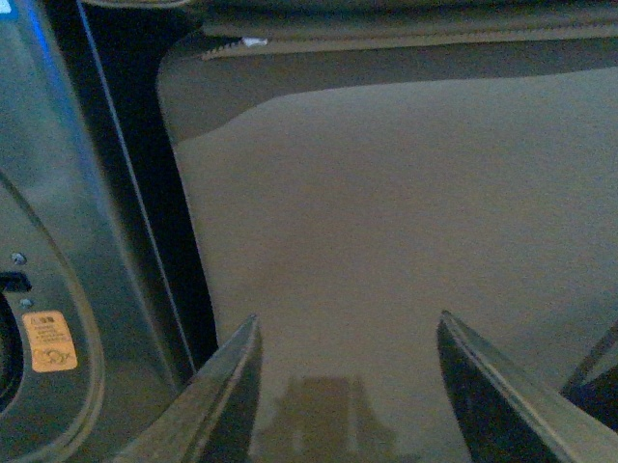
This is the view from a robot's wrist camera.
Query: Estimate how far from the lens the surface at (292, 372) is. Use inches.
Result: 11.7
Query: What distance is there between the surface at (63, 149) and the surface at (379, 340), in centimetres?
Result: 22.8
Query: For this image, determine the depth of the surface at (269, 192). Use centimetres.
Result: 22.2
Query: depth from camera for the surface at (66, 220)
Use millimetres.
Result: 215
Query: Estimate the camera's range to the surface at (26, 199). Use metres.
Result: 0.210
